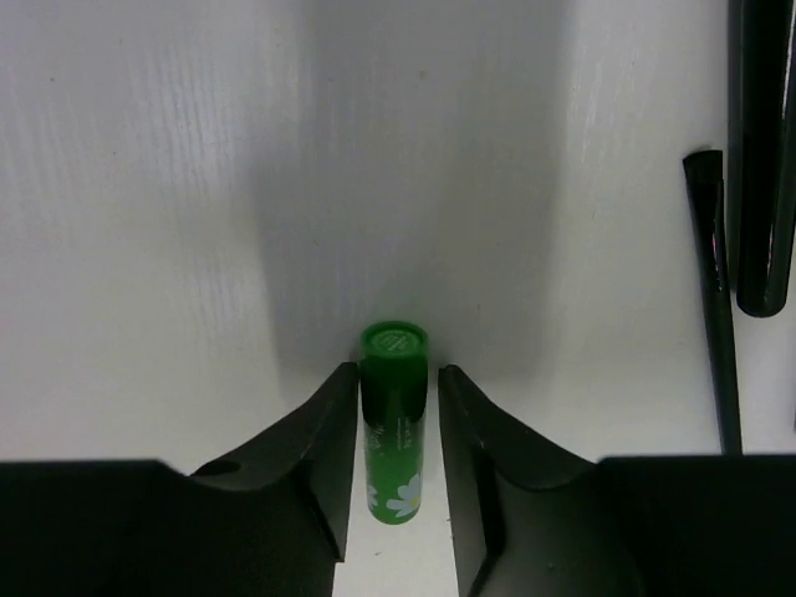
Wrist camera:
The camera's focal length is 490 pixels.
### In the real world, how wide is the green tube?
around 1.6 cm

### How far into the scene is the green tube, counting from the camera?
around 12.4 cm

